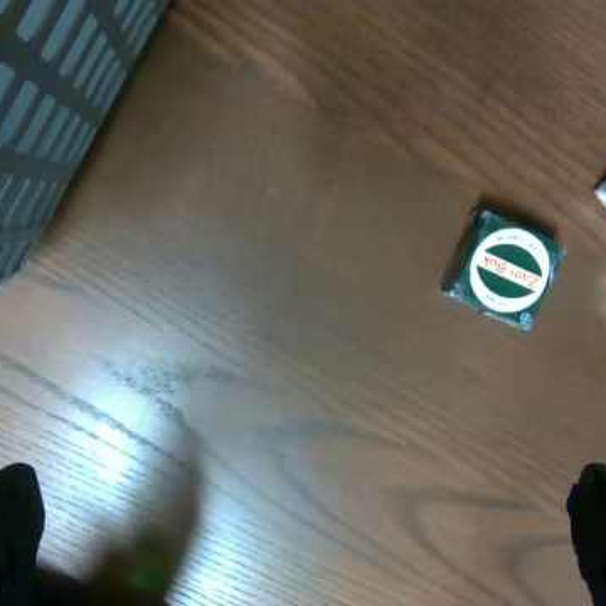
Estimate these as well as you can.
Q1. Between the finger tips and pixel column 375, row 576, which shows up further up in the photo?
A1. The finger tips.

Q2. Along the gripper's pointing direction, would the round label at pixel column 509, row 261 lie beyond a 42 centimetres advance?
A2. No.

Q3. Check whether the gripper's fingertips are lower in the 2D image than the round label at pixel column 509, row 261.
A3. Yes.

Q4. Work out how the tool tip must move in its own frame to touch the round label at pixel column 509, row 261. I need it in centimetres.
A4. Right: 13.7 centimetres; down: 6.2 centimetres; forward: 26.7 centimetres.

